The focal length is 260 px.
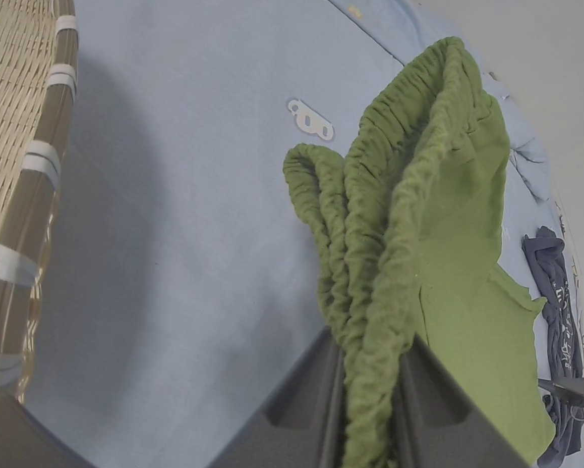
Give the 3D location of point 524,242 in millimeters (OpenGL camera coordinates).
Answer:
(466, -35, -396)

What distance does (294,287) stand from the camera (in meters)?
0.176

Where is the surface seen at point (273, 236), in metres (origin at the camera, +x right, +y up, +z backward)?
(-0.012, -0.001, -0.179)

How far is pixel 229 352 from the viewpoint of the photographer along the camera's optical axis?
0.147 meters

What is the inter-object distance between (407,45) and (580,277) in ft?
3.449

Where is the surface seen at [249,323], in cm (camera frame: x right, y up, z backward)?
(-2.6, -5.3, -15.6)

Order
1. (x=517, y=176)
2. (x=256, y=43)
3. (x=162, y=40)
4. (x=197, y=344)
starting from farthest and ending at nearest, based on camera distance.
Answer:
(x=517, y=176) > (x=256, y=43) > (x=162, y=40) > (x=197, y=344)

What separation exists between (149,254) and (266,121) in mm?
129

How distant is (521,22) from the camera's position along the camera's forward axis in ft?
2.288

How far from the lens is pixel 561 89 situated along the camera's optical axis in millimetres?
848

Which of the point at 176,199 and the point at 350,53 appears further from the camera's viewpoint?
the point at 350,53

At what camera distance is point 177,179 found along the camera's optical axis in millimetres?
159

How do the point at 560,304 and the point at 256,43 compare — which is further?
the point at 560,304

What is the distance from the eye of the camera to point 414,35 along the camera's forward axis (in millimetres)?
364

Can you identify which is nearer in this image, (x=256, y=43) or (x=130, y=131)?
(x=130, y=131)

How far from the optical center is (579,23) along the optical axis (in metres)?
0.498

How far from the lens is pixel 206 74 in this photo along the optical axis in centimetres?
18.4

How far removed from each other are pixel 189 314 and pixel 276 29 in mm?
281

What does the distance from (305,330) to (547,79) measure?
1.851 meters

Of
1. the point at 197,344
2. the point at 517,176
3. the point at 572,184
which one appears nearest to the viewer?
the point at 197,344

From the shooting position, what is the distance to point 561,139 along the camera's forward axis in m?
0.780

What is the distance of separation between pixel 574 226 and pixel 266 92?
1.242m

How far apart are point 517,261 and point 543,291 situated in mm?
138
